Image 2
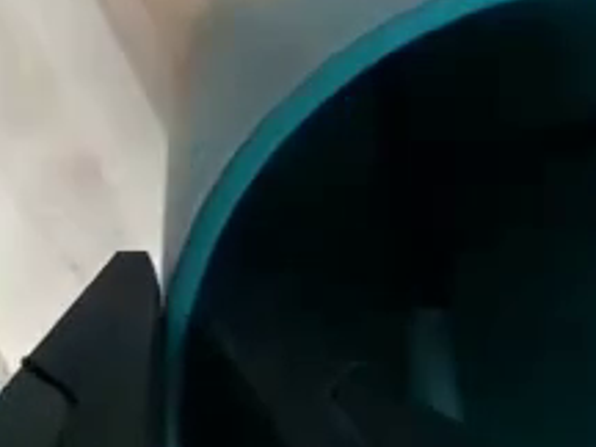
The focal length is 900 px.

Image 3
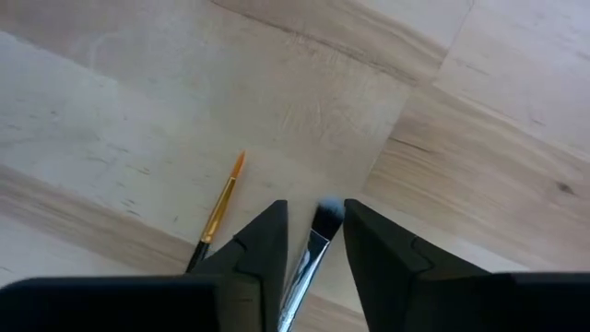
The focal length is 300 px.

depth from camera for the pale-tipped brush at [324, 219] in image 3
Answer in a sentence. The pale-tipped brush at [324, 219] in image 3 lies at roughly 109 mm from the camera.
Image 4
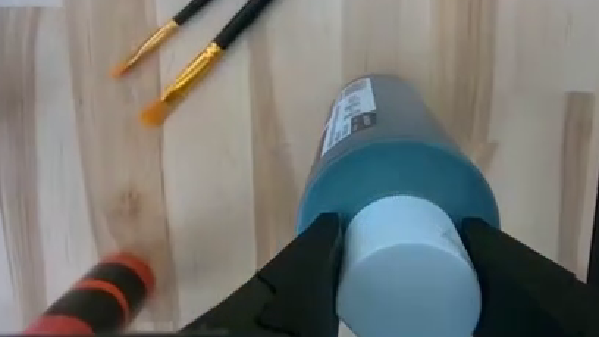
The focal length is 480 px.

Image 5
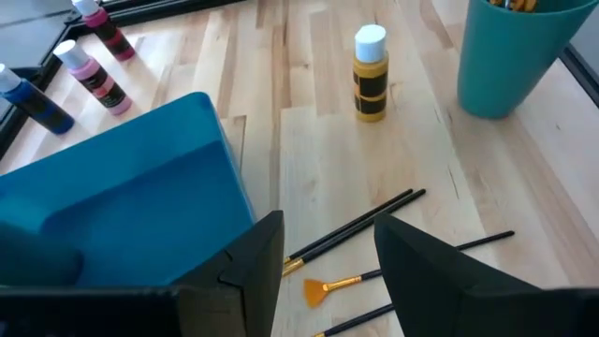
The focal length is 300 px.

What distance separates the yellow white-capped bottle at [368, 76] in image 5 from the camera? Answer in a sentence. Looking through the camera, the yellow white-capped bottle at [368, 76] in image 5 is about 283 mm away.
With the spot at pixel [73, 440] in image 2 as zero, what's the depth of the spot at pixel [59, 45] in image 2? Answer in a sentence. How much farther the spot at pixel [59, 45] in image 2 is than the spot at pixel [73, 440] in image 2 from the camera: 135 mm.
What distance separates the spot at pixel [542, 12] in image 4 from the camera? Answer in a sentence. The spot at pixel [542, 12] in image 4 sits 223 mm from the camera.
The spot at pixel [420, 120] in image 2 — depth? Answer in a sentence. The range from the camera to the spot at pixel [420, 120] in image 2 is 198 mm.
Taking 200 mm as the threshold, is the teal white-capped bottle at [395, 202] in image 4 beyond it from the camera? no
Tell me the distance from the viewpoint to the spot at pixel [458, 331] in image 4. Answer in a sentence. The distance from the camera to the spot at pixel [458, 331] in image 4 is 85 mm.
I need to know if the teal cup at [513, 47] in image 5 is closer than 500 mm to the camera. yes
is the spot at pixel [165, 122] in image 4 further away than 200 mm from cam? yes
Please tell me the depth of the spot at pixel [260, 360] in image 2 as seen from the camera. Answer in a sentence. The camera sees the spot at pixel [260, 360] in image 2 at a depth of 78 mm.
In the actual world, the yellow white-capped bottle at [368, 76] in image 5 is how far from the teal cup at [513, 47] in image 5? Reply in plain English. Straight-line distance, the yellow white-capped bottle at [368, 76] in image 5 to the teal cup at [513, 47] in image 5: 115 mm.
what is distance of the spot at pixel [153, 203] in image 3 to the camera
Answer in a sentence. The range from the camera to the spot at pixel [153, 203] in image 3 is 108 mm.
